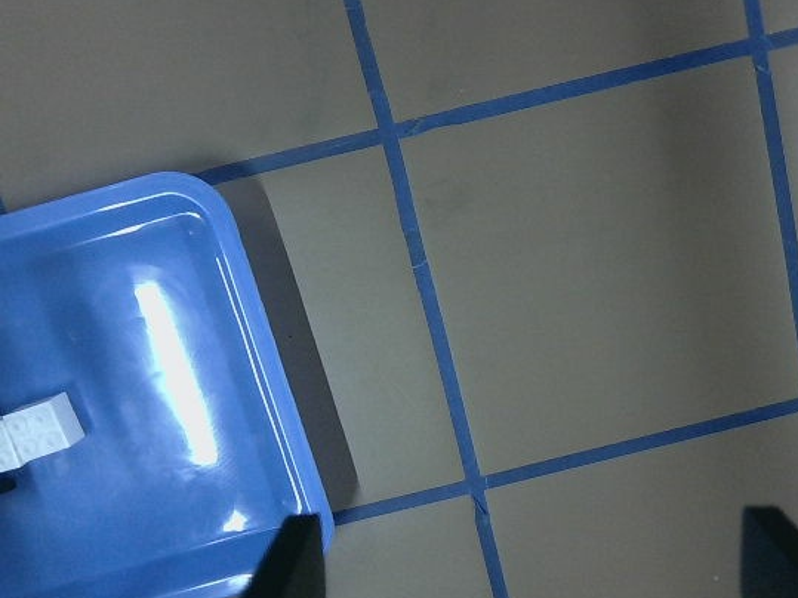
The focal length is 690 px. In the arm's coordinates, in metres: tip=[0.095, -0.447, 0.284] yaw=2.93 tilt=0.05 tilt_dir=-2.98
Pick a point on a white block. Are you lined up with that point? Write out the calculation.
White block: at (45, 428)
Going straight down, the gripper lands at: (476, 324)
Offset right in the picture ≈ -0.269 m
Offset up in the picture ≈ -0.055 m
Picture right, in the arm's axes = (cos(yaw), sin(yaw)) = (cos(2.93), sin(2.93)) = (-0.978, 0.210)
Picture up, in the arm's axes = (-sin(yaw), cos(yaw)) = (-0.210, -0.978)
Move = offset right × picture right + offset up × picture up = -0.269 × (-0.978, 0.210) + (-0.055) × (-0.210, -0.978) = (0.275, -0.003) m
New position = tip + move = (0.095, -0.447) + (0.275, -0.003) = (0.370, -0.450) m
Length of the move = √(0.275² + (-0.003)²) = 0.275 m
Lined up (within 0.02 m)? 0.275 ≥ 0.02, so no
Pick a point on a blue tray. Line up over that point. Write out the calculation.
Blue tray: at (133, 314)
Going straight down, the gripper lands at: (476, 324)
Offset right in the picture ≈ -0.217 m
Offset up in the picture ≈ 0.013 m
Picture right, in the arm's axes = (cos(yaw), sin(yaw)) = (cos(2.93), sin(2.93)) = (-0.978, 0.210)
Picture up, in the arm's axes = (-sin(yaw), cos(yaw)) = (-0.210, -0.978)
Move = offset right × picture right + offset up × picture up = -0.217 × (-0.978, 0.210) + 0.013 × (-0.210, -0.978) = (0.209, -0.058) m
New position = tip + move = (0.095, -0.447) + (0.209, -0.058) = (0.304, -0.505) m
Length of the move = √(0.209² + (-0.058)²) = 0.217 m
Already lined up (within 0.02 m)? 0.217 ≥ 0.02, so no
